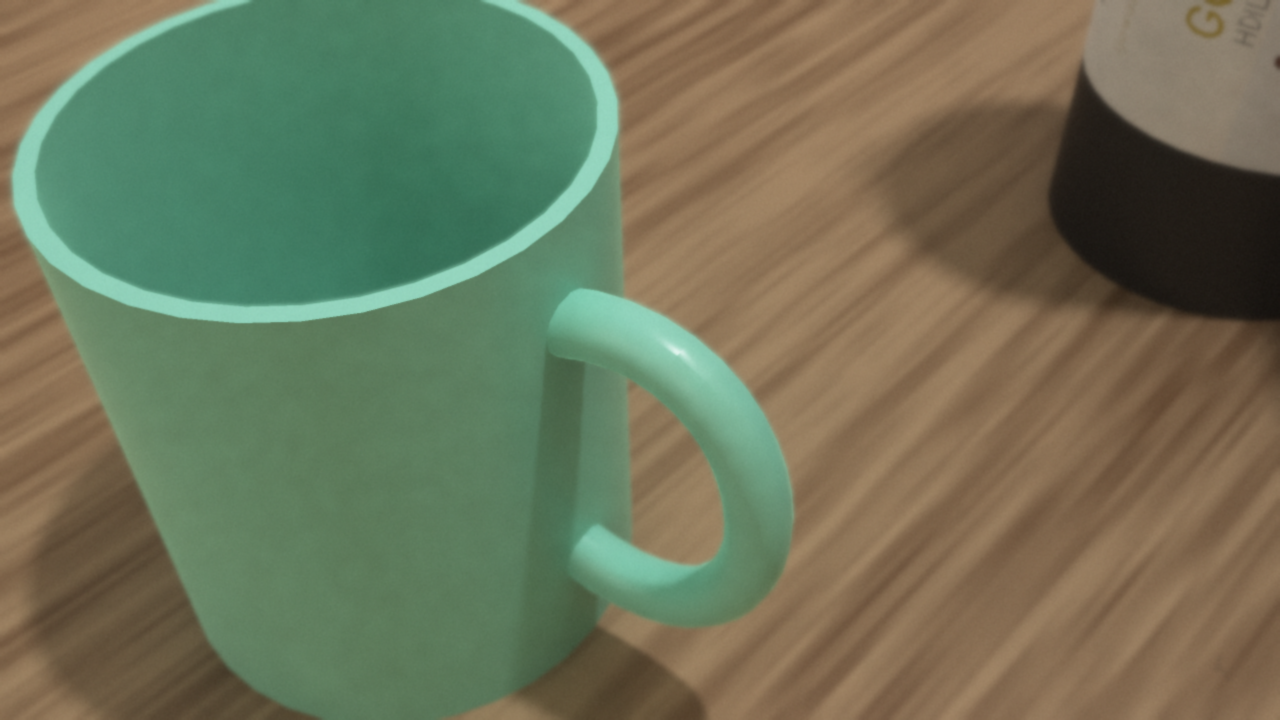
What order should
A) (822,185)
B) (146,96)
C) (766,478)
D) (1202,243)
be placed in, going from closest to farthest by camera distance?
(766,478)
(146,96)
(1202,243)
(822,185)

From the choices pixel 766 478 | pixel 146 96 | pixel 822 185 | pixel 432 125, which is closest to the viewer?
pixel 766 478

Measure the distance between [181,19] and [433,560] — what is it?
9.6 cm

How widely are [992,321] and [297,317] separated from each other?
181 mm

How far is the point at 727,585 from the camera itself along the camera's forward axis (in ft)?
0.621

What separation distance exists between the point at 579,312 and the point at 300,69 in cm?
8.2

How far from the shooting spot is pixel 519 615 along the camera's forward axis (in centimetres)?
21.1

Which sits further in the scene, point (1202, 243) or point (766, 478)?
point (1202, 243)

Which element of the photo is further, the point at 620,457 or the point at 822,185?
the point at 822,185

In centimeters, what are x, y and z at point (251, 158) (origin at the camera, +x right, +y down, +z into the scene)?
(-6.9, -3.6, 22.8)

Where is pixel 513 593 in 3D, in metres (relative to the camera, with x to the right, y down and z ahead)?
(-0.020, 0.037, 0.206)

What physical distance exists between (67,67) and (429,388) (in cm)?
26.3

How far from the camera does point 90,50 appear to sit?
1.246ft

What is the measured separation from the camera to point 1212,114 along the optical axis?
0.259 metres

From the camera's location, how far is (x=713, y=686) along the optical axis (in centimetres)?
22.5

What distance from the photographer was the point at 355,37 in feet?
0.720

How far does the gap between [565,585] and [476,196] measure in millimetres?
75

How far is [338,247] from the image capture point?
24.9 cm

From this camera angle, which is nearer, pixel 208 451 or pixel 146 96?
pixel 208 451

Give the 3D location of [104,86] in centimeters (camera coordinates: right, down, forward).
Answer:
(-8.2, -4.2, 19.7)

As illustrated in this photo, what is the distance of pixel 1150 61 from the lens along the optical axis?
10.40 inches

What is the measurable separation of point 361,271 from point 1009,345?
0.141 m

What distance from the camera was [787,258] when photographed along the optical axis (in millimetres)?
307
